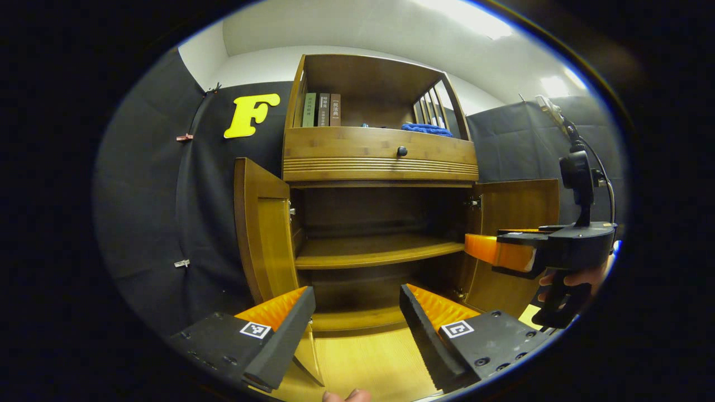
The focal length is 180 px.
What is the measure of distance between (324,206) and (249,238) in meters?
0.643

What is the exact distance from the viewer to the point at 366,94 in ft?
2.454

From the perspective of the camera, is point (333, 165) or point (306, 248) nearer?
point (333, 165)

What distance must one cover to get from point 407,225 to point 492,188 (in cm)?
48.5

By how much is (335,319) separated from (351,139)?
662 mm

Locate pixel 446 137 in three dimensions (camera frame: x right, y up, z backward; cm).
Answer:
(26.4, 22.4, -44.5)

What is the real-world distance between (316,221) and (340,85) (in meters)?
0.729

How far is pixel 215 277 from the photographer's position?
656 millimetres

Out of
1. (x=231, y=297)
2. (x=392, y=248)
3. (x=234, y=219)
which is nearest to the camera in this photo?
(x=234, y=219)

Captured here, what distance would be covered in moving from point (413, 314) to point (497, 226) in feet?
1.484

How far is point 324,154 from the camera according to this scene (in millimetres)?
394

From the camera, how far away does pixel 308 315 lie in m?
0.114

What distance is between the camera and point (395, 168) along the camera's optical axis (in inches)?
16.60

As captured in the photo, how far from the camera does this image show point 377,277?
823 mm

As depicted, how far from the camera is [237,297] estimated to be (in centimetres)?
70.1

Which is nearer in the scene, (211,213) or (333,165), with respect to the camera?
(333,165)

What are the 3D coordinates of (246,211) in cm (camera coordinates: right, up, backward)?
(-8.6, -0.6, -12.2)

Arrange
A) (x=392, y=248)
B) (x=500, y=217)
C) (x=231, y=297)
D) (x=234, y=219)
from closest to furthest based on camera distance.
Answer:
(x=234, y=219), (x=500, y=217), (x=392, y=248), (x=231, y=297)

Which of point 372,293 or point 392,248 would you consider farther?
point 372,293

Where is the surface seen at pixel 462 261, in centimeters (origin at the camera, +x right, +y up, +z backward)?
(37.9, -23.1, -52.9)

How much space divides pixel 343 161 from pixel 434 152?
0.831ft

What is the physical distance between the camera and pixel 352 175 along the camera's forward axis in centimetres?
40.6

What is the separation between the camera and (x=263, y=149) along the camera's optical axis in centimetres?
74.6
